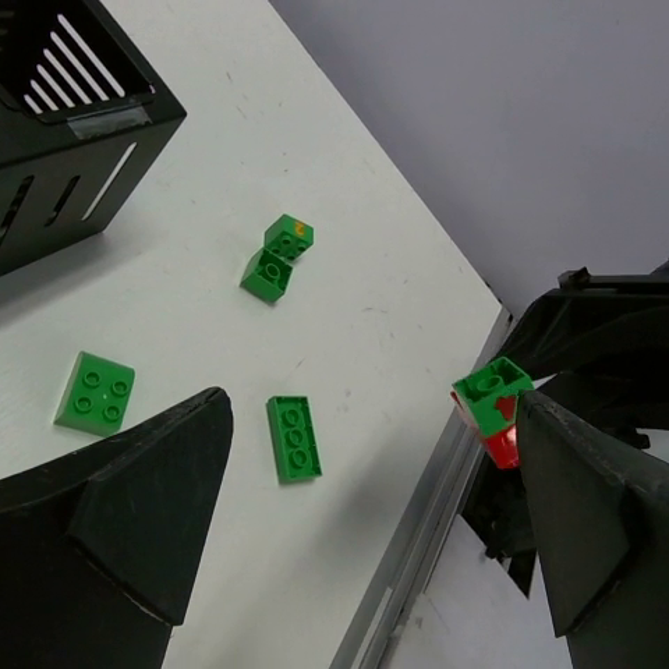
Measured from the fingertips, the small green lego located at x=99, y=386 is 9.4 in away.
